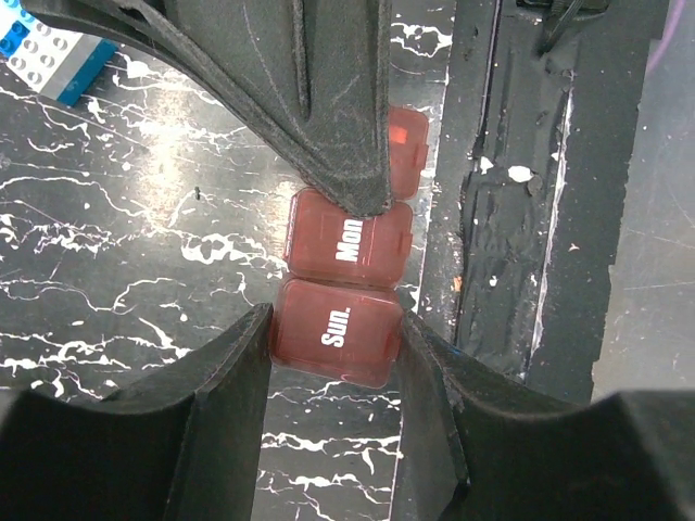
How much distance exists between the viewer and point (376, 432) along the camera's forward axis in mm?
365

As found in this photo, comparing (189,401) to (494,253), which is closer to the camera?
(189,401)

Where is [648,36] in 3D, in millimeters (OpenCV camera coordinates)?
(243, -179, 331)

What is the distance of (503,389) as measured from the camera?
80mm

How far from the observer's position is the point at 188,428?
0.221 feet

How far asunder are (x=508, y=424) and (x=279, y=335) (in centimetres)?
9.5

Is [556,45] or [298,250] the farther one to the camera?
[556,45]

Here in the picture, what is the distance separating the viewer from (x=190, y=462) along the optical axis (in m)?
0.067

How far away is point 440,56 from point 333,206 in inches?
10.48

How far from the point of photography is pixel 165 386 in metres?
0.078

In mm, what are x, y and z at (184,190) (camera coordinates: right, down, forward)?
(-130, -62, 356)

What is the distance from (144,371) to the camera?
14.54 inches

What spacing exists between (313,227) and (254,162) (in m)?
0.237

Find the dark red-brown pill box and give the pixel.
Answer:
(337,331)

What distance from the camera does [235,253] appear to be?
1.175 ft

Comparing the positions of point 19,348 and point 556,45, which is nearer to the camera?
point 556,45

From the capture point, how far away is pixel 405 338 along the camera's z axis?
0.412ft

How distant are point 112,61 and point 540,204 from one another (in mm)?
373
